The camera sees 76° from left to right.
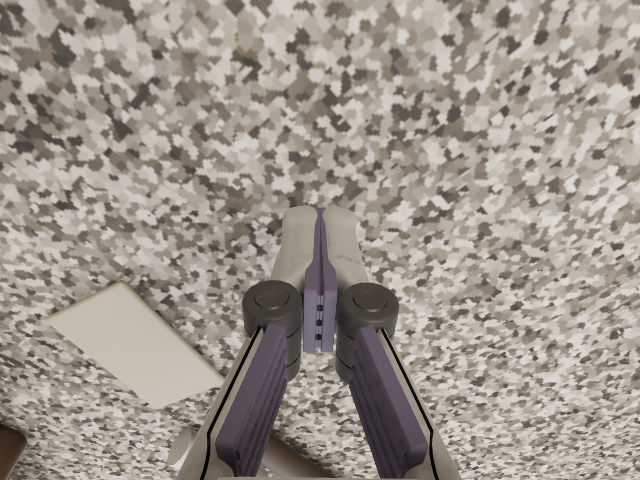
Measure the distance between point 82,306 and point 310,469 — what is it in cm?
18.9

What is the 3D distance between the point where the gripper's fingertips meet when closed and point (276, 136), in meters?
0.060

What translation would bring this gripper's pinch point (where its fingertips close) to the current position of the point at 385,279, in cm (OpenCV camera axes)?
(3.4, 1.4, 7.3)

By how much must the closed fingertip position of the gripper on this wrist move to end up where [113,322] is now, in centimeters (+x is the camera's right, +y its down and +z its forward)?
(-11.0, 3.8, 8.2)

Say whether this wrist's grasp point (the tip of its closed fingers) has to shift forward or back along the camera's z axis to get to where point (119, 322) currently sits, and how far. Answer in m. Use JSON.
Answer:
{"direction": "forward", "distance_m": 0.082}

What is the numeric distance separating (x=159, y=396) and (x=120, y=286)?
3.46 inches

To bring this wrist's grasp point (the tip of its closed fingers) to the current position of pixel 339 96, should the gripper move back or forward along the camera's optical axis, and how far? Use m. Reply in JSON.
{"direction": "forward", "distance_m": 0.022}

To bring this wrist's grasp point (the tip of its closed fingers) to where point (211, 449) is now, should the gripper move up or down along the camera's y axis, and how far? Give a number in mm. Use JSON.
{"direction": "down", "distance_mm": 32}

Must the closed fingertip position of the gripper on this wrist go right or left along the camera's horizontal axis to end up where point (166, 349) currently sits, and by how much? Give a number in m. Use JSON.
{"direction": "left", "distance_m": 0.086}

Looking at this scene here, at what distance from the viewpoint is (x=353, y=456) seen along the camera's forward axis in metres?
0.304

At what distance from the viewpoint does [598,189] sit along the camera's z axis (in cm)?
18.2

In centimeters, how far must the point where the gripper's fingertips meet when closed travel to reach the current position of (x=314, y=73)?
7.1

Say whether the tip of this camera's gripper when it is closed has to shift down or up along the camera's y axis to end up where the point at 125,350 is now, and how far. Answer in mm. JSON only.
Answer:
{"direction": "down", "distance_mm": 56}

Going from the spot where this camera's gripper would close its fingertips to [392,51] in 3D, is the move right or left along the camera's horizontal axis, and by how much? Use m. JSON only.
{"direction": "right", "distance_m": 0.027}

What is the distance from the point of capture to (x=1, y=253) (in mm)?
198

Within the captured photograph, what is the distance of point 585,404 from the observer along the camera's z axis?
0.271 meters

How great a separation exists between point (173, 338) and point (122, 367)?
4.2cm

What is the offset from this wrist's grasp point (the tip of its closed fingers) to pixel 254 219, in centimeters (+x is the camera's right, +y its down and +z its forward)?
(-3.0, -1.6, 5.2)

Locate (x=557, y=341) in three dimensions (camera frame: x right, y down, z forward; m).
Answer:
(0.138, 0.059, 0.236)

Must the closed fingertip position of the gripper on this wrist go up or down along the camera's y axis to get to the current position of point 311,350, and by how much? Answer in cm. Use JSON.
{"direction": "down", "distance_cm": 2.6}
